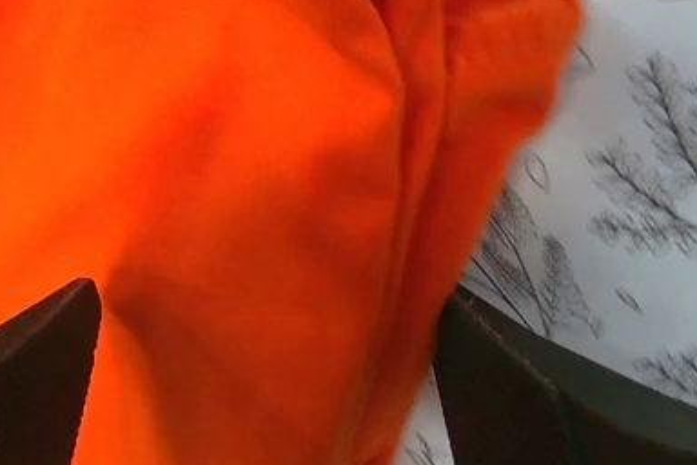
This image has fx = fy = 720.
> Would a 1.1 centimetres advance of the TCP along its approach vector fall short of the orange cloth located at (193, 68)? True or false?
True.
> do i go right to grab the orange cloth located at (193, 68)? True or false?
False.
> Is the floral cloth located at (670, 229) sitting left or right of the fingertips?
Right, as far as I can tell.
